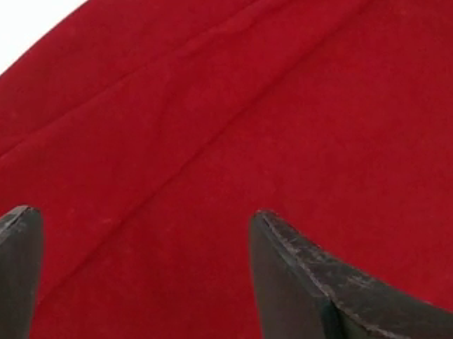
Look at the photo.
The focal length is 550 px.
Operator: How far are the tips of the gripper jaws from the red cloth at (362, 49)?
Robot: 10.4 in in a straight line.
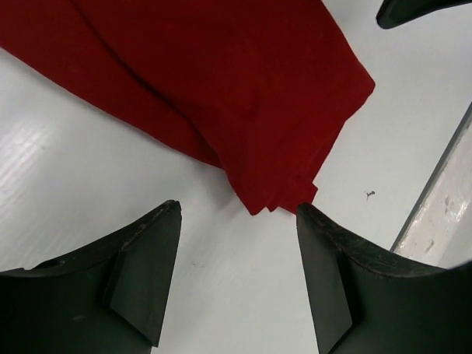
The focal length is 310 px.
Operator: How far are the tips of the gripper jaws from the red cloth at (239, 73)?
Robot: 3.7 in in a straight line.
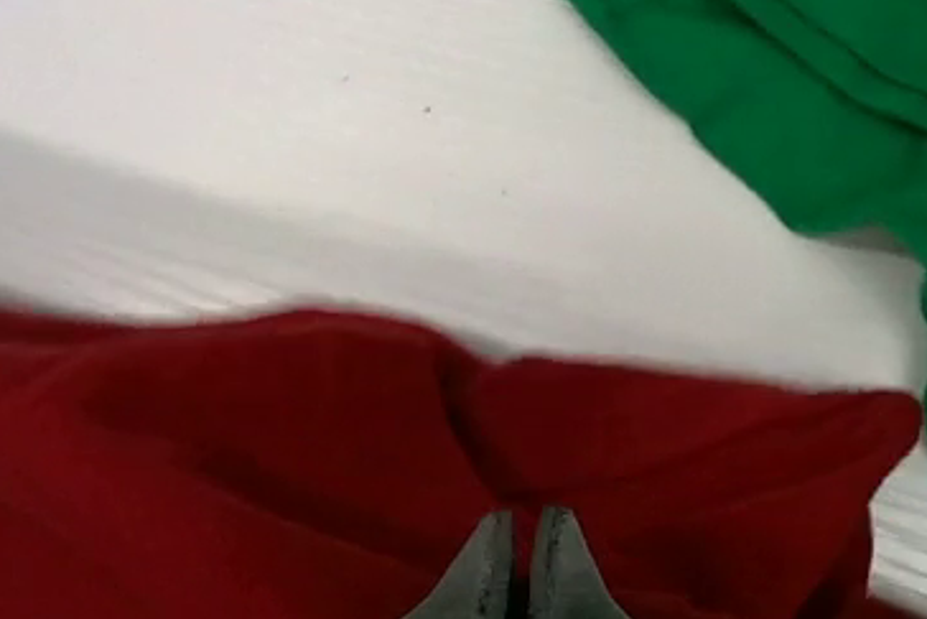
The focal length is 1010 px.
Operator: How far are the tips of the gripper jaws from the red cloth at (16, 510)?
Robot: 6.7 in in a straight line.
